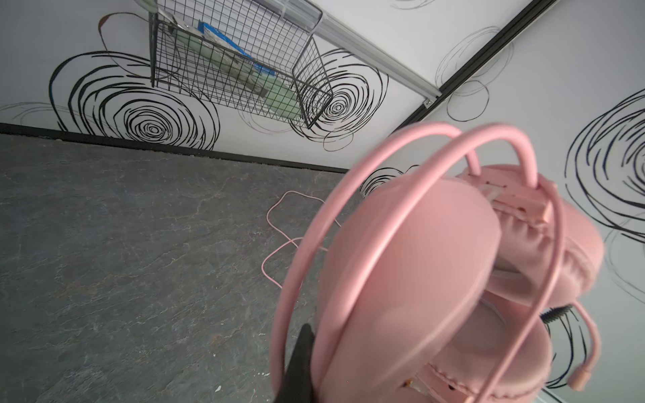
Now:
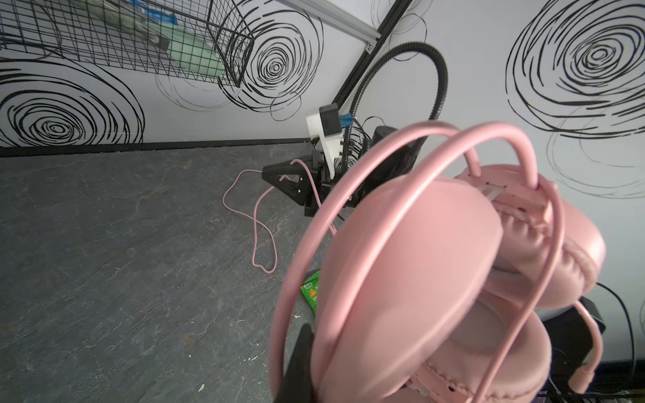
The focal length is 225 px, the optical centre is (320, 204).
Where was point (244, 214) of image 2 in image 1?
[282, 232]
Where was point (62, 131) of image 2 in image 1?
[157, 132]
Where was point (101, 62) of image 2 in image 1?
[202, 86]
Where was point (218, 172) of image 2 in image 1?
[267, 189]
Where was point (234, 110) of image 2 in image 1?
[292, 137]
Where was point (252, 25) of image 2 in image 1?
[329, 72]
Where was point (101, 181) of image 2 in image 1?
[175, 179]
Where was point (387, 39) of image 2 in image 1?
[446, 98]
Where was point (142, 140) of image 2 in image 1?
[212, 148]
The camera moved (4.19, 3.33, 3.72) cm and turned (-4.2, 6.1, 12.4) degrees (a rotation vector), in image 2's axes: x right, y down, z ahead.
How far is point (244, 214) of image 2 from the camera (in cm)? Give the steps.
In image 1: (282, 232)
Lens distortion: small
With the camera's turn undone = (282, 232) rotated by (4.2, -6.1, -12.4) degrees = (263, 226)
Disparity in x = 263 - 244 = 19 px
Pixels from centre = 263 - 320 = -57 px
Depth = (focal length × move right - pixels from centre × move ahead) / disparity = (225 × 4.19 - (-57) × 3.72) / 19 = (942.75 - (-212.04)) / 19 = 1154.79 / 19 = 60.8 cm
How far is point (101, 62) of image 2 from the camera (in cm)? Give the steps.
In image 1: (202, 86)
Lens distortion: small, but non-square pixels can throw off triangulation
Estimated depth ≈ 42.8 cm
